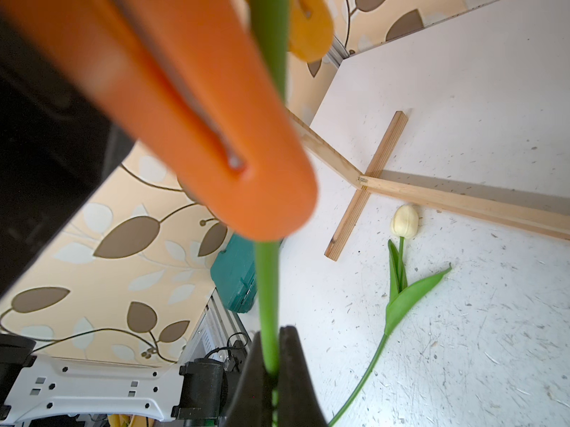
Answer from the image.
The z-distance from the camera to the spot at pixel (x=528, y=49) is 13 in.
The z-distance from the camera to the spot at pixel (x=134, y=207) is 21 in.
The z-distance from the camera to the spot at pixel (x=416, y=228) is 13 in.
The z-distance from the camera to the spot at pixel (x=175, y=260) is 25 in.
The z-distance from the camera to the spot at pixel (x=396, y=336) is 12 in.
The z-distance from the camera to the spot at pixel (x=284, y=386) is 3 in.
